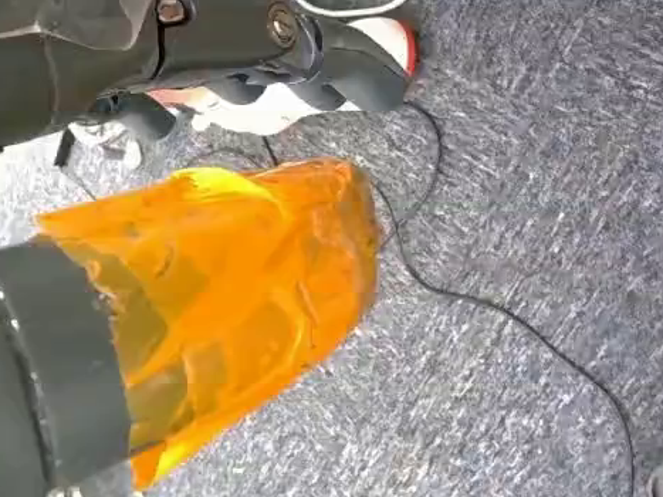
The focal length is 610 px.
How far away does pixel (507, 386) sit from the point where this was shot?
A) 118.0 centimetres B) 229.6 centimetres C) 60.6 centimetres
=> C) 60.6 centimetres
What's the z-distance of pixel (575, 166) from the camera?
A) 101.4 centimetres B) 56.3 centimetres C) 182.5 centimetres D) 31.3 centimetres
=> B) 56.3 centimetres
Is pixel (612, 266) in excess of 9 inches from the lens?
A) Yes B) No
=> A) Yes
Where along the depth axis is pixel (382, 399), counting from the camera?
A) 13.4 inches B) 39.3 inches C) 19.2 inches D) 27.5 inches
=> D) 27.5 inches
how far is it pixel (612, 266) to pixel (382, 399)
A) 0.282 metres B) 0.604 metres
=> A) 0.282 metres
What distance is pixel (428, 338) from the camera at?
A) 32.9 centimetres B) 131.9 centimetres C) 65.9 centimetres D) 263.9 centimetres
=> C) 65.9 centimetres
